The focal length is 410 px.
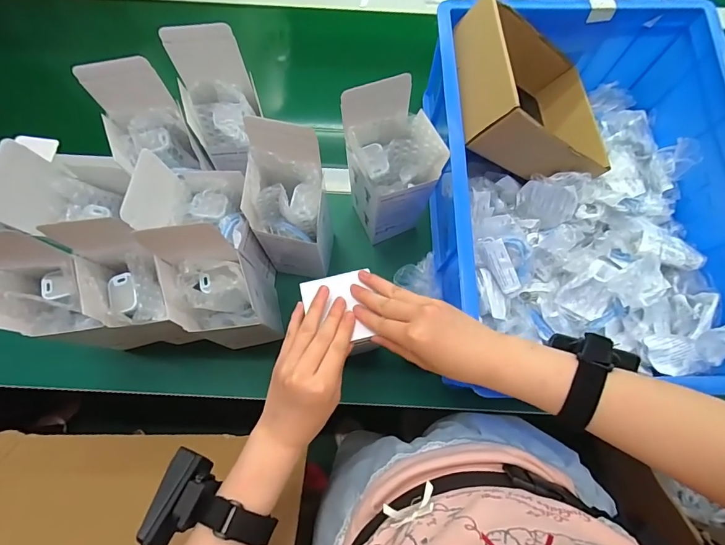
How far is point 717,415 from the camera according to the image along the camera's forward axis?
27.9 cm

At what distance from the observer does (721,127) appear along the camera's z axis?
0.48 meters

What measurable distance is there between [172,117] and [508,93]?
347 millimetres

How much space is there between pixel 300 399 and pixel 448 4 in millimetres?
492

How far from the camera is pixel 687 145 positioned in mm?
515

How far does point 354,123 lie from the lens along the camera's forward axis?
1.316 ft

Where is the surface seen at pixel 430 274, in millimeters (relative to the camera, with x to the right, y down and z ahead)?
(94, 2, 557)

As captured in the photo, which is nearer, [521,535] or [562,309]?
[521,535]

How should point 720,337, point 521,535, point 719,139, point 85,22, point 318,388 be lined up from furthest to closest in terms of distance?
point 85,22 → point 719,139 → point 720,337 → point 318,388 → point 521,535

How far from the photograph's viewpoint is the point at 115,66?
374 mm

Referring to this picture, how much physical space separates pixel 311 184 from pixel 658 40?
52.8cm

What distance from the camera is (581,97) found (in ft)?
1.84

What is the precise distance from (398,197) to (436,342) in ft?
0.62

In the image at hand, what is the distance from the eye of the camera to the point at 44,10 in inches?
30.67

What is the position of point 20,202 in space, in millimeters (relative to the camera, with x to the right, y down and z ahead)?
(-310, -63, 368)

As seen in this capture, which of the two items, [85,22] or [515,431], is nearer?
[515,431]

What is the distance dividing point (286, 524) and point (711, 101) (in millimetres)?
703

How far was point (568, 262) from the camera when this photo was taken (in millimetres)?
525

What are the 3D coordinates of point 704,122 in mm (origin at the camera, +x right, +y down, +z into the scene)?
(427, -187, 506)

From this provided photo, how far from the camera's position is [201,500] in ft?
1.07

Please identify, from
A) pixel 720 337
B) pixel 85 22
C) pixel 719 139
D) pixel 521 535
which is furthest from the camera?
pixel 85 22

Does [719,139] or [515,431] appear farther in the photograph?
[719,139]

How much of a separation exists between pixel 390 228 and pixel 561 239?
0.21m
